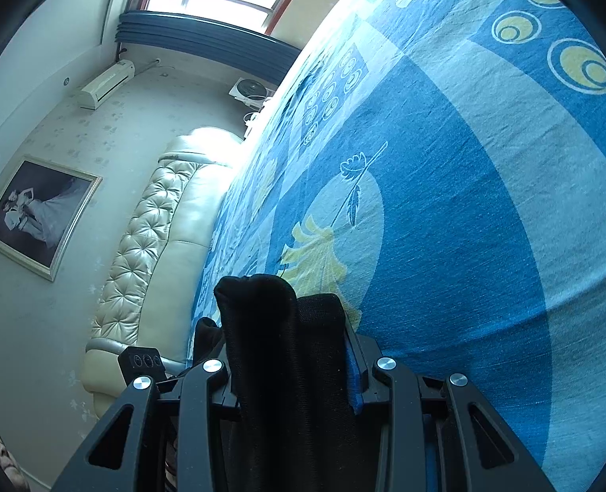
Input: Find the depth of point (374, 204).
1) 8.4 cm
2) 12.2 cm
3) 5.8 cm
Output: 2) 12.2 cm
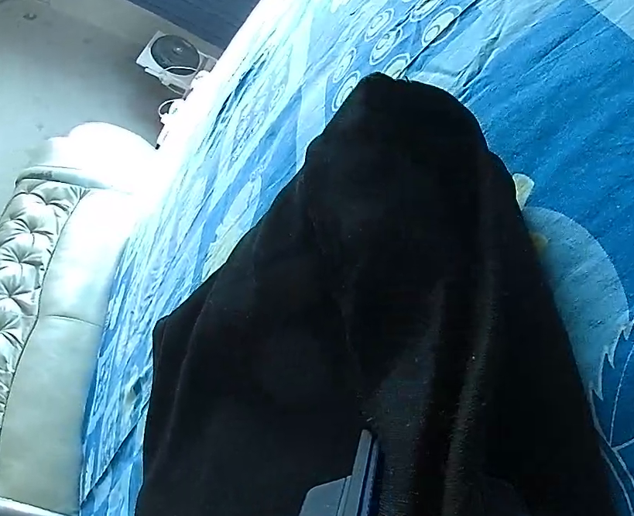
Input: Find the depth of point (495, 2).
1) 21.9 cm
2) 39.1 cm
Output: 1) 21.9 cm
